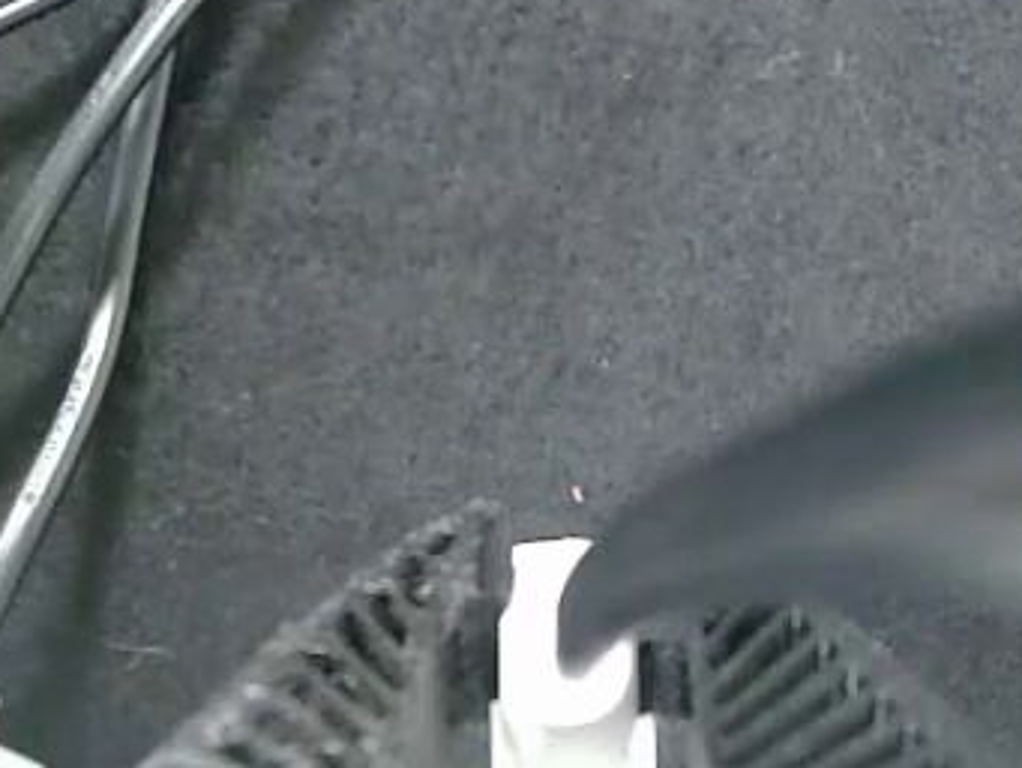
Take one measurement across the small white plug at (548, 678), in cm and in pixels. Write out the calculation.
Physical size: about 1.2 cm
Opposite edges: (499, 678), (636, 678)
Size in the image = 636 - 499 = 137 px
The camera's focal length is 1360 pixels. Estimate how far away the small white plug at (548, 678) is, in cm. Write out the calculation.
Depth = focal length * physical size / size in the image = 1360 * 1.2 / 137 = 11.9 cm
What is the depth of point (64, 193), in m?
0.169
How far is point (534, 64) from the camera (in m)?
0.170
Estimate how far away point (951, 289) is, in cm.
16.5
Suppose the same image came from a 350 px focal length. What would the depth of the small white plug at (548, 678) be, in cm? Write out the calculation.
Depth = focal length * physical size / size in the image = 350 * 1.2 / 137 = 3.1 cm
